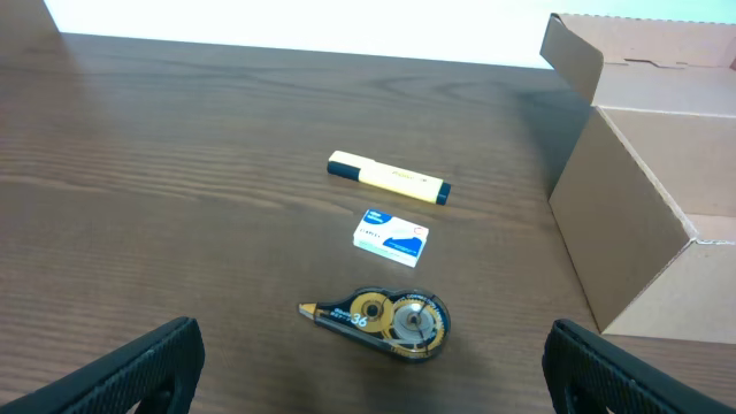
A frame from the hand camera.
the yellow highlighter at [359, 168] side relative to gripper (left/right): left
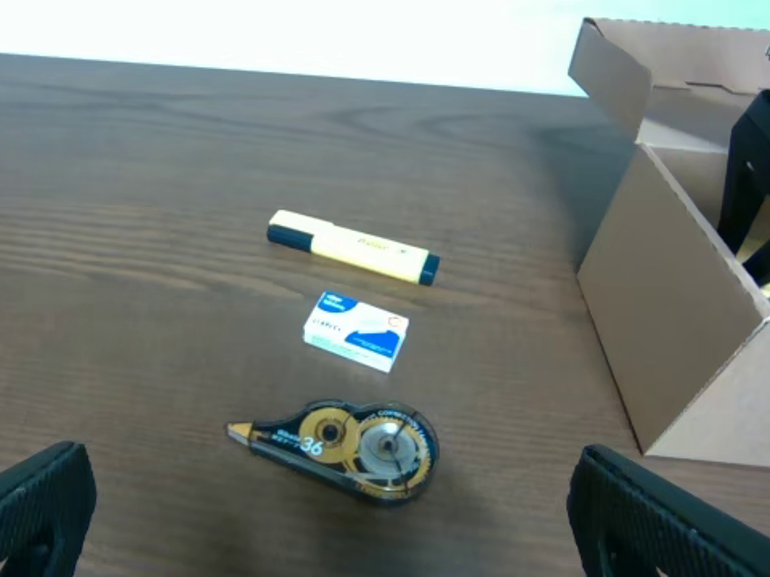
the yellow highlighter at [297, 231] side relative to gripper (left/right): left
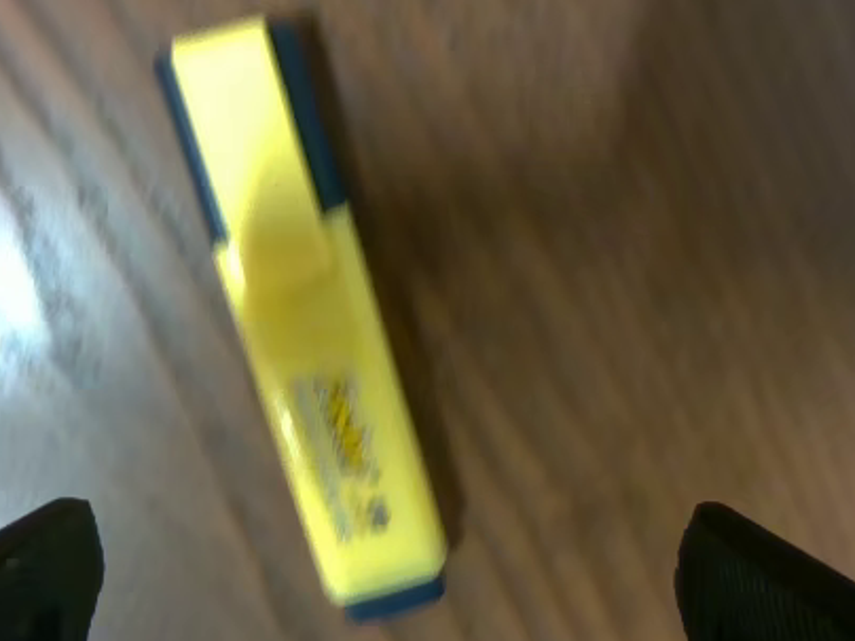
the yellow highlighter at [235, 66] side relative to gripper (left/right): left
